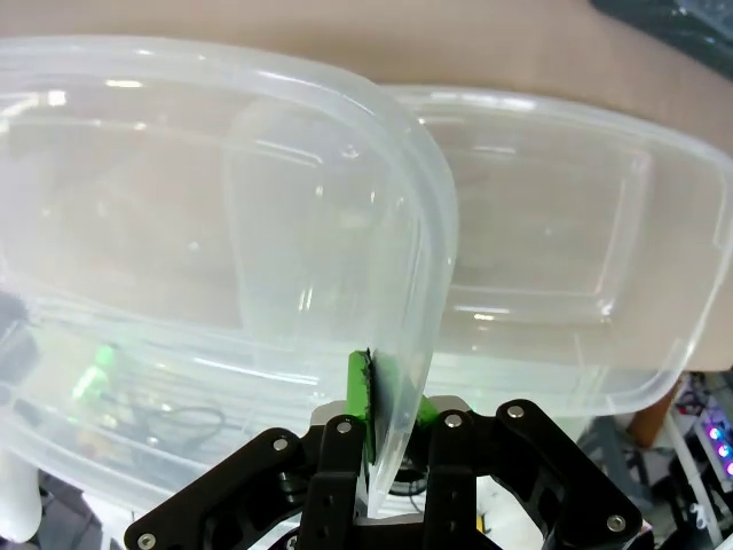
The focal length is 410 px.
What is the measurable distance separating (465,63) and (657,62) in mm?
161

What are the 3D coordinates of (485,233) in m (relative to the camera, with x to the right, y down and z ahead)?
(0.095, -0.041, 0.326)

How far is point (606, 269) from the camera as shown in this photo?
32.7cm

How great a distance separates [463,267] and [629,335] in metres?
0.19

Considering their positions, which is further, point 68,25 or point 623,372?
point 623,372

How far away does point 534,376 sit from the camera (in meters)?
0.38

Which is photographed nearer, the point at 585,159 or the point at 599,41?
the point at 599,41

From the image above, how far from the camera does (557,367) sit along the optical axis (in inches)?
14.93

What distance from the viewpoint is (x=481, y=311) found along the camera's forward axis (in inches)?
14.20

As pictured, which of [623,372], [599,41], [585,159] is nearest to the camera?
[599,41]

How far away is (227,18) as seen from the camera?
0.857 ft

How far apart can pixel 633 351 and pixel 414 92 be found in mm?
329

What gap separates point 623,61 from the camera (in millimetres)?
242

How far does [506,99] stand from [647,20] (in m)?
0.14

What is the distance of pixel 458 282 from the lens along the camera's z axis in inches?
13.78

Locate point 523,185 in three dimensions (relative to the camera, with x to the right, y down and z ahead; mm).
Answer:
(122, -77, 302)

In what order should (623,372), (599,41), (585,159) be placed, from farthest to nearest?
(623,372) → (585,159) → (599,41)

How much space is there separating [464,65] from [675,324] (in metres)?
0.33

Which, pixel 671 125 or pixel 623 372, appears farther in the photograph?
pixel 623 372

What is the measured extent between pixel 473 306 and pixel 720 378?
1.59 m

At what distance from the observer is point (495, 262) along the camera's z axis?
1.105 ft

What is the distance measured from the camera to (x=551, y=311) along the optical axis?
0.35m

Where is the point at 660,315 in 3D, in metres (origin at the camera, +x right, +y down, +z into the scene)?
(0.291, 0.032, 0.340)
